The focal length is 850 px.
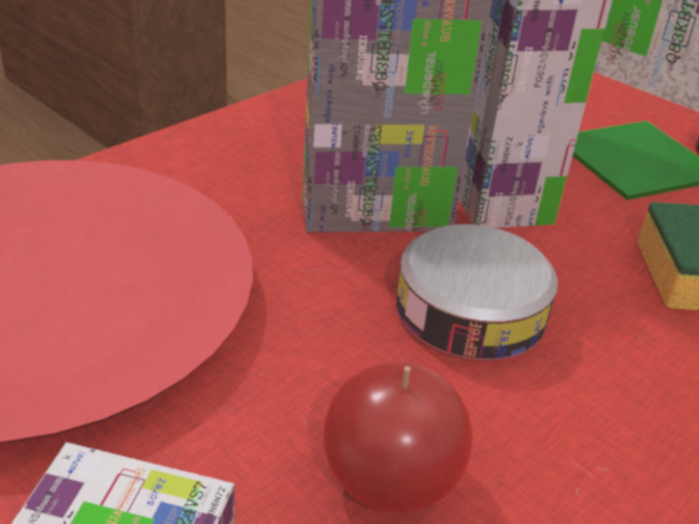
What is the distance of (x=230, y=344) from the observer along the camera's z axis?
1.462ft

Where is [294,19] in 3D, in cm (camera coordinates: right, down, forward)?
(-17.6, -78.4, 273.1)

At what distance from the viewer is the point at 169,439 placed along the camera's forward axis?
1.283 feet

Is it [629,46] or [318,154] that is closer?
[318,154]

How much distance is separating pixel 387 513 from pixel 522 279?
0.495ft

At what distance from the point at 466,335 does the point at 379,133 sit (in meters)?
0.14

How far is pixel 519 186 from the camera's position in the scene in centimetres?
53.5

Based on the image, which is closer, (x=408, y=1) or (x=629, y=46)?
(x=408, y=1)

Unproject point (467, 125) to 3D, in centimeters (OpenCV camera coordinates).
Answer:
(7.0, -8.1, 50.0)

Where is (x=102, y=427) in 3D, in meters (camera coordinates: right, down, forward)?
(-0.115, 0.077, 0.394)

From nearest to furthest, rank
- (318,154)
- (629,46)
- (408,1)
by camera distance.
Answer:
(408,1), (318,154), (629,46)

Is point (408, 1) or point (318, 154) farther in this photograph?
point (318, 154)

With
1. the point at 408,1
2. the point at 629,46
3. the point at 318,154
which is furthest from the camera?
the point at 629,46

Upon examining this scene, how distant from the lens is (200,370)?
0.43 m

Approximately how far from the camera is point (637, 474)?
1.292 feet

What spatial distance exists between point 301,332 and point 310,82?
0.474ft

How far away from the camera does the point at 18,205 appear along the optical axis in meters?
0.52

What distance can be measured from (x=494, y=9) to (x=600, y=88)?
28.2cm

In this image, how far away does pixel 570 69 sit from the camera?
492 millimetres

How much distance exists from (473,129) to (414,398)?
248 millimetres

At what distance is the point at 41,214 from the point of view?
20.40 inches

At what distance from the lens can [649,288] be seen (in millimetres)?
511

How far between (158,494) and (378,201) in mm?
250
